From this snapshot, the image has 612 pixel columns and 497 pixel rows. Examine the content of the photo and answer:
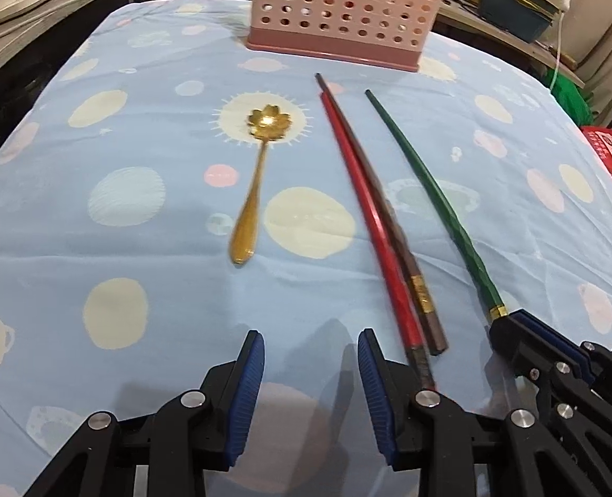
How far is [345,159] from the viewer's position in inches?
7.82

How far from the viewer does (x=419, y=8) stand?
237 mm

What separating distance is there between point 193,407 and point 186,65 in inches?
11.26

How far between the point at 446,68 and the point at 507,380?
1.162 feet

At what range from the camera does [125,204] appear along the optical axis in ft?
0.52

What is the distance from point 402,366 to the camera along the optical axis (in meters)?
0.09

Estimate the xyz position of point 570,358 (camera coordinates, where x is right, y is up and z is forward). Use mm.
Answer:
(114, -47, 99)

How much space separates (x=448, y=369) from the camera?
0.13 meters

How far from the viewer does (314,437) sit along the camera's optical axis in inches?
4.43

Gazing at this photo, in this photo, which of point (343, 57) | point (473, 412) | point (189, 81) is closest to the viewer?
point (473, 412)

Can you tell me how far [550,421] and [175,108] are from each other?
277 mm

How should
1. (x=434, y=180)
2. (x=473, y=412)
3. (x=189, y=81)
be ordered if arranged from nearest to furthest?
(x=473, y=412)
(x=434, y=180)
(x=189, y=81)

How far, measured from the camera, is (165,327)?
12.8 cm

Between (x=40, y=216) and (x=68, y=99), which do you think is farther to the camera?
(x=68, y=99)

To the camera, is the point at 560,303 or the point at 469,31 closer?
the point at 560,303

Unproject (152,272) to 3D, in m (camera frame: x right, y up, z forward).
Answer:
(-0.073, -0.011, 0.141)

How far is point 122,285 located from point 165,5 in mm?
451

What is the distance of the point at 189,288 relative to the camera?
0.14 meters

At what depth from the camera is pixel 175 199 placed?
0.541 feet

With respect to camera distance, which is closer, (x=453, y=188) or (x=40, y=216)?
(x=40, y=216)

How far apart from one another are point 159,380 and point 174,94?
0.688 feet

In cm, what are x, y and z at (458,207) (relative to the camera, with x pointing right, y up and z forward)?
(9.8, 2.7, 19.1)

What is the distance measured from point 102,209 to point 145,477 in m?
0.14
